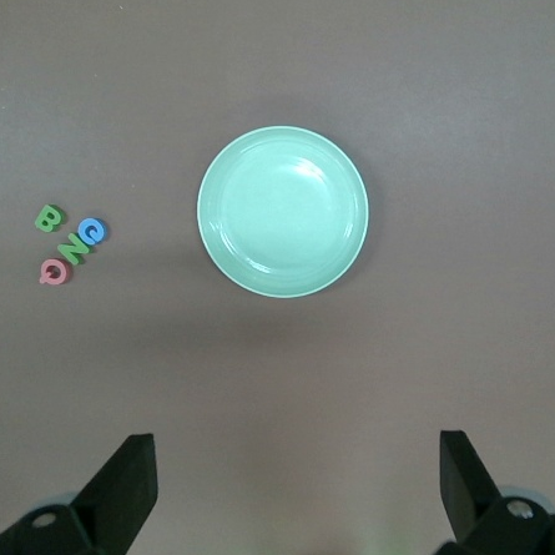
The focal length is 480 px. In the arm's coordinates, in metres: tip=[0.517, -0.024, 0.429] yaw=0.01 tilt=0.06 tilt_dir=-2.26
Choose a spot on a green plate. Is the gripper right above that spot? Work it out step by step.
Green plate: pixel (283, 201)
Spot straight below the gripper: (331, 256)
Offset right in the image: about -0.057 m
Offset up in the image: about 0.067 m
Image right, in the arm's axes = (cos(yaw), sin(yaw)) = (cos(0.01), sin(0.01)) = (1.000, 0.010)
Image up, in the arm's axes = (-sin(yaw), cos(yaw)) = (-0.010, 1.000)
Move = offset right * image right + offset up * image up = -0.057 * (1.000, 0.010) + 0.067 * (-0.010, 1.000) = (-0.058, 0.066) m
Goal = tip + move = (0.517, -0.024) + (-0.058, 0.066) = (0.459, 0.042) m
Distance to move = sqrt((-0.058)^2 + 0.066^2) = 0.088 m
Lined up (within 0.02 m)? 0.088 >= 0.02, so no
